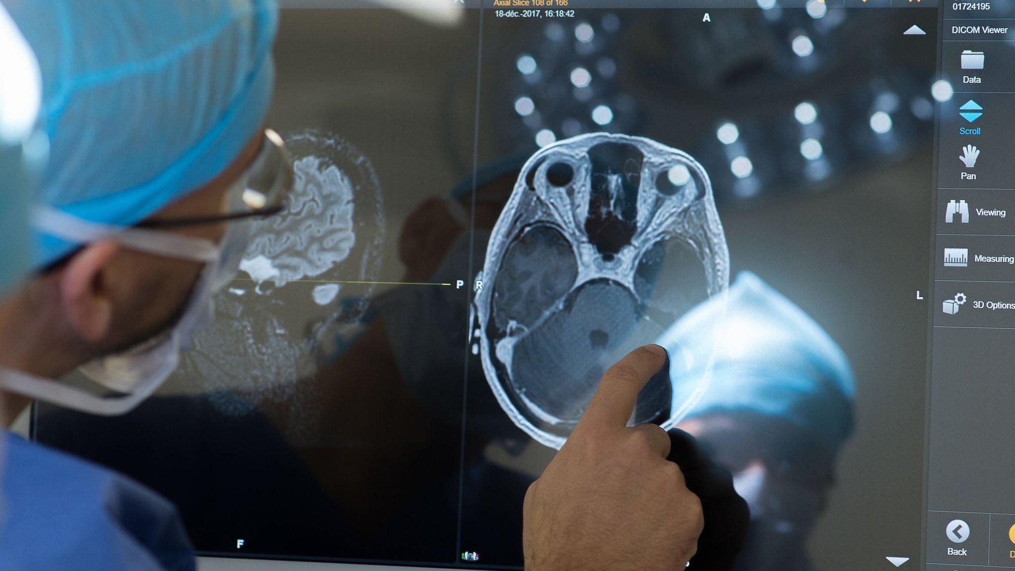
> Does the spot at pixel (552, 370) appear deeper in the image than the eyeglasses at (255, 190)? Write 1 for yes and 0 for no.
1
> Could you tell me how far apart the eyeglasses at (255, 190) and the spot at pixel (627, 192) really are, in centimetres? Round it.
39 cm
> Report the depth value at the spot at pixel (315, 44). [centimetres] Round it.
100 cm
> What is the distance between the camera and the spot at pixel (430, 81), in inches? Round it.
39 in
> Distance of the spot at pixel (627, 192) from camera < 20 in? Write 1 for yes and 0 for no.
0
